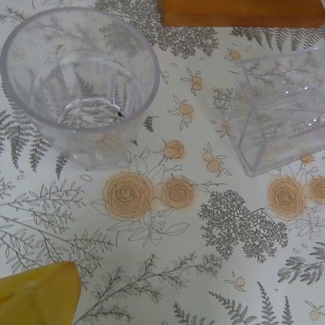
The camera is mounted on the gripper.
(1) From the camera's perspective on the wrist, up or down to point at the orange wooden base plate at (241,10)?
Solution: Move up in the image.
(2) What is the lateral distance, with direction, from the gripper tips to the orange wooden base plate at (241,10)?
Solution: 4.3 cm right, roughly.
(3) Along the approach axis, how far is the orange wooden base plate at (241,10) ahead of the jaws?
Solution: The orange wooden base plate at (241,10) is 28.9 cm ahead.
